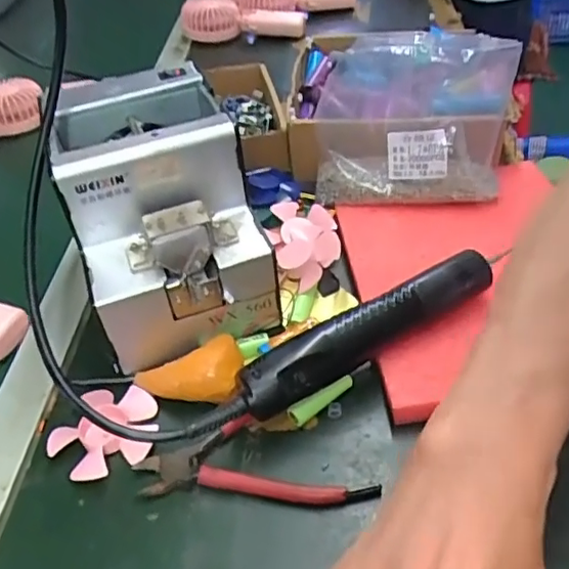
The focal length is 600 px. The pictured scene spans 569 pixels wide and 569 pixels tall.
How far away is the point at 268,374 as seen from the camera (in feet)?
1.238

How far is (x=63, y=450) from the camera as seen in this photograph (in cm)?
39.6

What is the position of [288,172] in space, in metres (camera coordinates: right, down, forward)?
(0.004, -0.115, 0.615)

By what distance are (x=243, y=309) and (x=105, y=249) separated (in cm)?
10.5

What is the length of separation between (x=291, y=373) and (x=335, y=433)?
54 millimetres

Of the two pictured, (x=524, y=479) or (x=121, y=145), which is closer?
(x=524, y=479)

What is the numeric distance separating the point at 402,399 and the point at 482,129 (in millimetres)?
280

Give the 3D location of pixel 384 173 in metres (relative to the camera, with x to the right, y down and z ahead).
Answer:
(0.088, -0.098, 0.528)

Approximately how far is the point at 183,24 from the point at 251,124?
302 millimetres

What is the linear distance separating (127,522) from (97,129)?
0.282m

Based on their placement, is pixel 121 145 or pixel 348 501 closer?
pixel 348 501

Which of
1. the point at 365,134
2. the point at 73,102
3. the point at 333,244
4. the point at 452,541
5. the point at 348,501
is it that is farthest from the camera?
the point at 365,134

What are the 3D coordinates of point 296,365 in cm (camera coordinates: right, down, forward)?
(0.7, 5.1, 38.0)

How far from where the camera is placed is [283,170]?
0.612 meters

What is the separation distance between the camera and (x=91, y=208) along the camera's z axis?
40.6cm

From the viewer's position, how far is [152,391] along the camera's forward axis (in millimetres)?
422

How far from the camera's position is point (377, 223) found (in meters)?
0.513

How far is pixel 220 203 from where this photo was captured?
444 mm

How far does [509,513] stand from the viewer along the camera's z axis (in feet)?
0.788

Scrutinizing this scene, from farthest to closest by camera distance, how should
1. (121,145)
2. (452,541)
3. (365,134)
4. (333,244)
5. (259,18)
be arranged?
(259,18) > (365,134) > (333,244) > (121,145) > (452,541)

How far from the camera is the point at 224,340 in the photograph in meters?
0.420

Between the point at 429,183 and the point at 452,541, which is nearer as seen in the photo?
the point at 452,541

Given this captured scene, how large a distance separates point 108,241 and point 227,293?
93 millimetres
